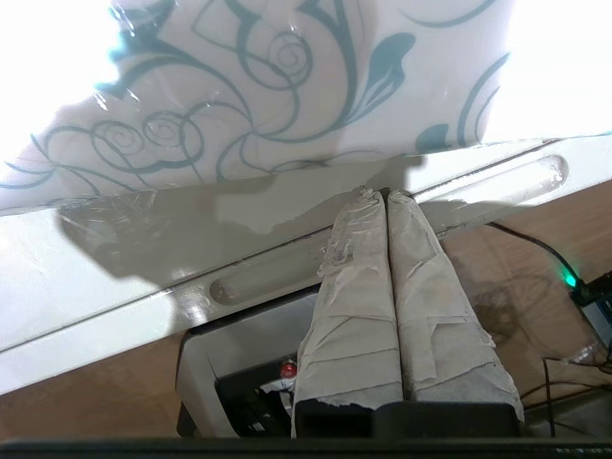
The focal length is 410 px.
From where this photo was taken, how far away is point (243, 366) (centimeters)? 65.2
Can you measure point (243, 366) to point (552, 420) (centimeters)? 80.6
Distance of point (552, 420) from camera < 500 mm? nope
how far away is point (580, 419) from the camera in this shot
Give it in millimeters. 959
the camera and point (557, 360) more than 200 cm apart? nope
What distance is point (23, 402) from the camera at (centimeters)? 115.0
